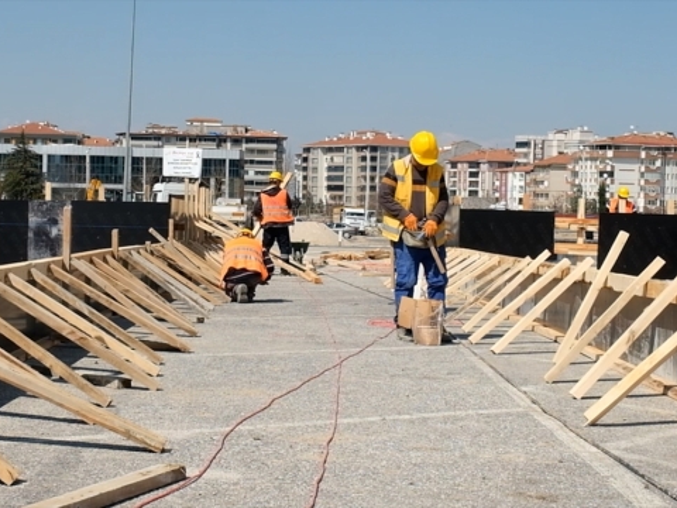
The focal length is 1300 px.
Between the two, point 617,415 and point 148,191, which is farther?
point 148,191

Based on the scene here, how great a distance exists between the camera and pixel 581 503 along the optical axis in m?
6.24

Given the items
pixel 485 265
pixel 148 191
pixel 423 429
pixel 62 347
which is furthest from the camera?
pixel 148 191

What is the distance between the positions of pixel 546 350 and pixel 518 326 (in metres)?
0.55

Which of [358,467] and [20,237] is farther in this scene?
[20,237]

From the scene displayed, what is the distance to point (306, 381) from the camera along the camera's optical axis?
10107 mm

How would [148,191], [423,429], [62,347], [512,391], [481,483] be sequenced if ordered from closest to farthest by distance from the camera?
[481,483] → [423,429] → [512,391] → [62,347] → [148,191]

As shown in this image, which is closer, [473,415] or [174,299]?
[473,415]

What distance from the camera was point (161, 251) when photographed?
19613 millimetres

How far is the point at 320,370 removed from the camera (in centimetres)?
1081

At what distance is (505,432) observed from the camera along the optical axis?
8027 millimetres

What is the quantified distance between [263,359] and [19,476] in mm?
5187

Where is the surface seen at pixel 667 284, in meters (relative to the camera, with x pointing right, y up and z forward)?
(2.52, -0.23, 9.96)

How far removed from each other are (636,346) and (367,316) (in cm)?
522

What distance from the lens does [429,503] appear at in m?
6.23

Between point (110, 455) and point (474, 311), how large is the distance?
10.3m

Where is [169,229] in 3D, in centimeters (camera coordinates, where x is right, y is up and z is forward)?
(-288, 42, 2213)

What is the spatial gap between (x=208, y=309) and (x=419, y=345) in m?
4.40

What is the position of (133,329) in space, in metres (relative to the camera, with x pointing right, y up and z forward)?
(-2.25, -0.83, 14.18)

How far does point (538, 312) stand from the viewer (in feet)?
39.7

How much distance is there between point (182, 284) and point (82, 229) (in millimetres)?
11034

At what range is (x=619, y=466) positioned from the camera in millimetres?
7075

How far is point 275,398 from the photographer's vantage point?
9244 mm
